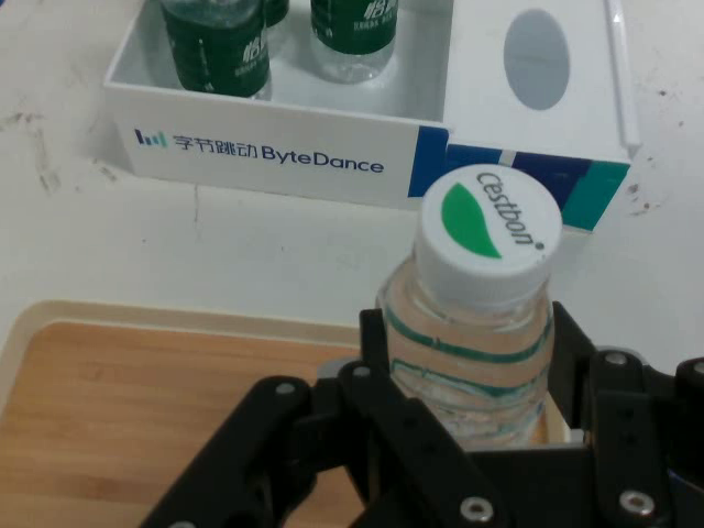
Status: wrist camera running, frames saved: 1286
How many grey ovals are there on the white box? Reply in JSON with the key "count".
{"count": 1}
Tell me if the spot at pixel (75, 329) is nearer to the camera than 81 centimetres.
yes
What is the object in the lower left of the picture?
A wooden tray with a pale rim
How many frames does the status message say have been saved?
1286 frames
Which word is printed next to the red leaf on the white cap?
The leaf is green; the word is C'estbon.
